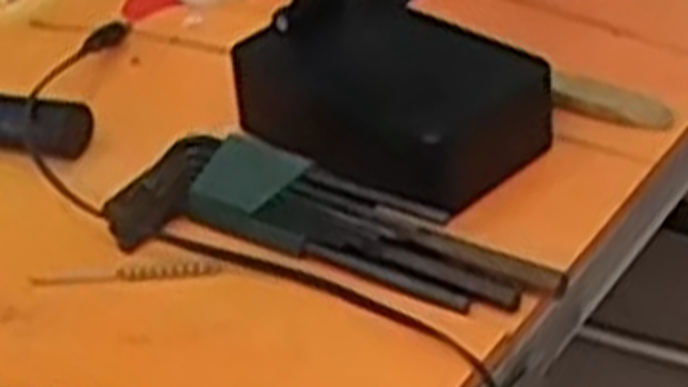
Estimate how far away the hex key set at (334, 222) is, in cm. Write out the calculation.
Edges: (109, 198), (565, 283)
Physical size ~ 17.7 cm
Size in pixels = sqrt((565 - 109)**2 + (283 - 198)**2) = 464 px
Focal length ~ 1470 px
Depth = focal length * physical size / size in pixels = 1470 * 17.7 / 464 = 56.1 cm
